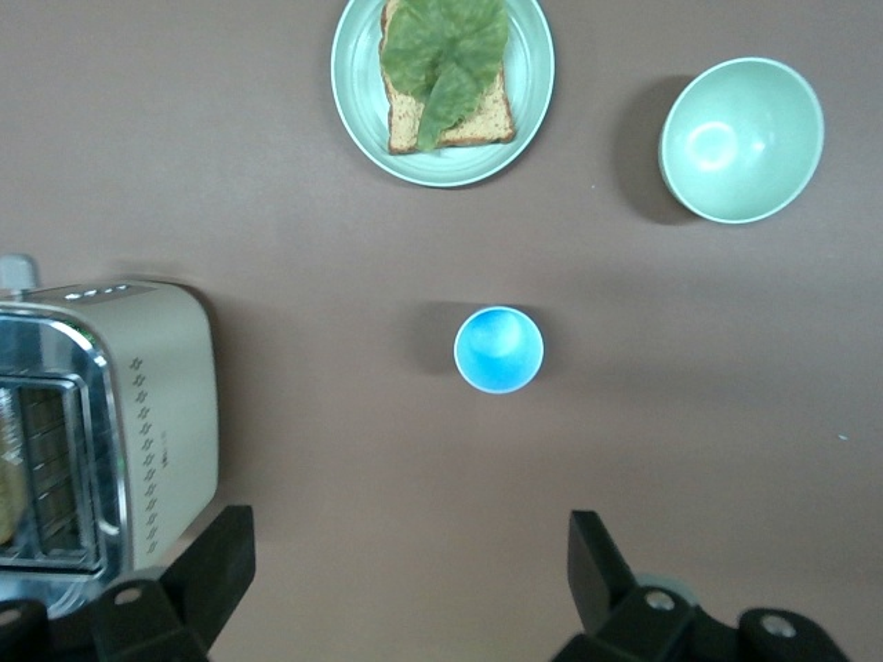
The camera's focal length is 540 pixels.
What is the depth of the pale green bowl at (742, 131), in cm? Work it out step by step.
True size ≈ 13.6 cm
Edges: (741, 58), (741, 222)
Size in pixels = 222 - 58 = 164 px
Distance = focal length × true size / size in pixels = 540 × 13.6 / 164 = 44.8 cm
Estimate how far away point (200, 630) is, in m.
0.12
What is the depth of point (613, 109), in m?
0.50
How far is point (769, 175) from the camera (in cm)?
48.4
